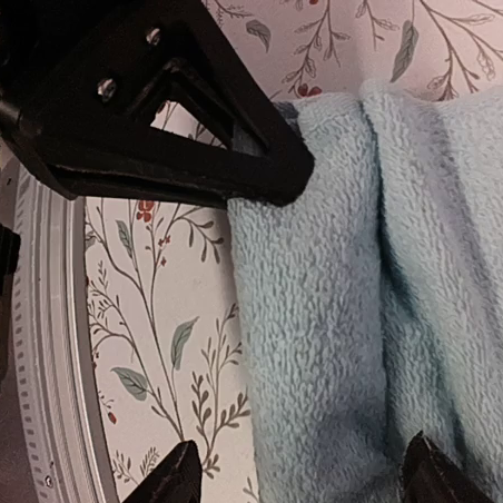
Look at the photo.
Q: Where's the towel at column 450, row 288 relative to the claw, left or right?
A: right
Q: How far forward must the end effector still travel before its fingertips draw even with the towel in centimeters?
A: 2.3cm
Q: Looking at this wrist-camera photo, should the end effector go up or down to be pointed right at the towel?
A: up
